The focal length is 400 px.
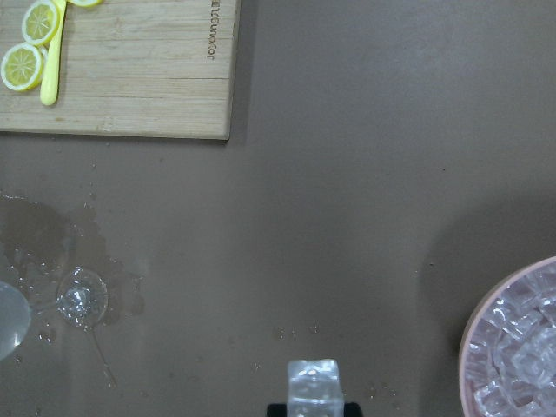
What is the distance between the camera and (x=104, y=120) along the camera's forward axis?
0.467m

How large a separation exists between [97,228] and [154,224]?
74mm

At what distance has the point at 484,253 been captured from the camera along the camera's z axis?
1.273ft

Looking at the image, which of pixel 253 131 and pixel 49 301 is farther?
pixel 49 301

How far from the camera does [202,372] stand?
1.447ft

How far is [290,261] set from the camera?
1.404 ft

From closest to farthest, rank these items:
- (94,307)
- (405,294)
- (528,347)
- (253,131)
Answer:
(528,347) < (405,294) < (253,131) < (94,307)

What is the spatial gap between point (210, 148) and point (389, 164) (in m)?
0.197

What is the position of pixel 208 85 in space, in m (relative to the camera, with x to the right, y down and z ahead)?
(-0.077, -0.134, 0.443)

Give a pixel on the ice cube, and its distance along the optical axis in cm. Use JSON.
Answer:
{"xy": [314, 382], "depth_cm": 14.4}

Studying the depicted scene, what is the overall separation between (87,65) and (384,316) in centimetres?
44.0

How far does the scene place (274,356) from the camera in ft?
1.396

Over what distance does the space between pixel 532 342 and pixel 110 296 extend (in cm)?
42.7

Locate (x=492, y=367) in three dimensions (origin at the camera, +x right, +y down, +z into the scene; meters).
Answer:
(0.175, 0.132, 0.330)

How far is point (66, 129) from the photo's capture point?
47.8 centimetres

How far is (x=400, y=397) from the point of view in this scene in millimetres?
396

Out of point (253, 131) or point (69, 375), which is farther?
point (69, 375)

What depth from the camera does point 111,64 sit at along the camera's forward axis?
0.469 metres
